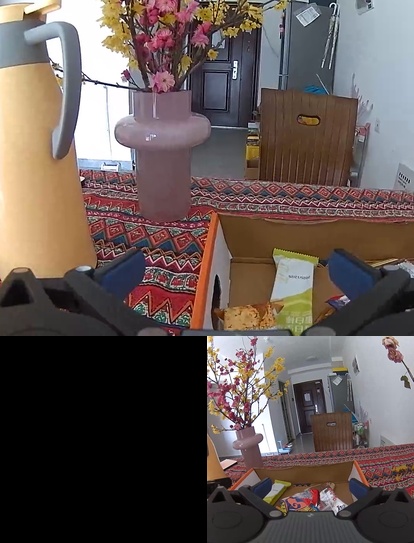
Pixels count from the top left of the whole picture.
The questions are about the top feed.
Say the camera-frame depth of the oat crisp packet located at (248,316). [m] 0.207 metres
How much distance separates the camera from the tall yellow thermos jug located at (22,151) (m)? 0.223 metres
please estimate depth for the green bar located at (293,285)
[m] 0.274 metres
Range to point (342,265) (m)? 0.111 metres
